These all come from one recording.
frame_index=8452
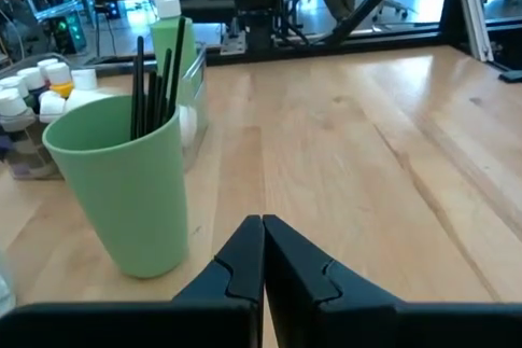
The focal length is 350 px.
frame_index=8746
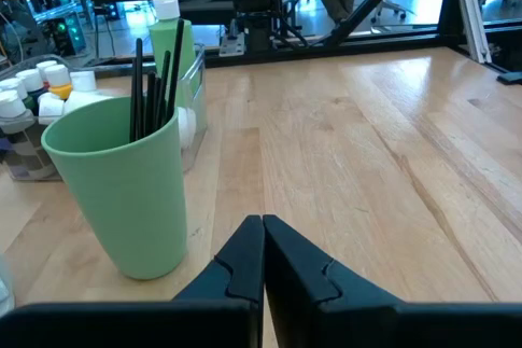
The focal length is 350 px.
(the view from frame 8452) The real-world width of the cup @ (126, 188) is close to 0.08 m.
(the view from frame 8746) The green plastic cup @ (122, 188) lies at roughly 0.22 m from the camera.
